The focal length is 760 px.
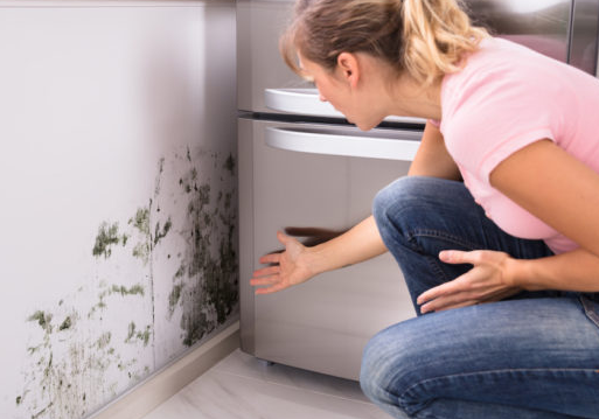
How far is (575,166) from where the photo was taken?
82 cm

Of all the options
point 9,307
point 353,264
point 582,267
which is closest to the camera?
point 582,267

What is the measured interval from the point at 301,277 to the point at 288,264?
0.14 ft

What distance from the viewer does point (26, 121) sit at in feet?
3.66

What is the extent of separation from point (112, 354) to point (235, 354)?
0.43m

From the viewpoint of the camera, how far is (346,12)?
93cm

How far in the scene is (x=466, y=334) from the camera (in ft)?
3.14

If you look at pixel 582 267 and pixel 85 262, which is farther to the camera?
pixel 85 262

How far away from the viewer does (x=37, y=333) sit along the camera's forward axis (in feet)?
3.88

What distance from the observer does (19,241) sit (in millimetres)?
1130

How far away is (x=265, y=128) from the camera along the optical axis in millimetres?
1464

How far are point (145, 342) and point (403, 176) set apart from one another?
1.95ft

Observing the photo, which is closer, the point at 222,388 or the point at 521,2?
the point at 521,2

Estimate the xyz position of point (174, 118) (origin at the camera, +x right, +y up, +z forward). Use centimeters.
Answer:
(-24, 18, 147)

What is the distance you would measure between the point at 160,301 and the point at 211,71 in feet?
1.60

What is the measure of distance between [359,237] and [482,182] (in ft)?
1.38

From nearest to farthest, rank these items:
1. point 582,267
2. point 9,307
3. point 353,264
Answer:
point 582,267
point 9,307
point 353,264

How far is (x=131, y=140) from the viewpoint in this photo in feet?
4.44

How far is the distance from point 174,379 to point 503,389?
797 millimetres

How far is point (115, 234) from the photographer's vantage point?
1333 millimetres

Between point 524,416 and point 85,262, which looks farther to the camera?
point 85,262

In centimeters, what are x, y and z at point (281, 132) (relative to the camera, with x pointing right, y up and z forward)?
(-3, 14, 142)

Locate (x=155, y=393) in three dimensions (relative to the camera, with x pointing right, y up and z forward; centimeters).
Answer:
(-29, -37, 150)
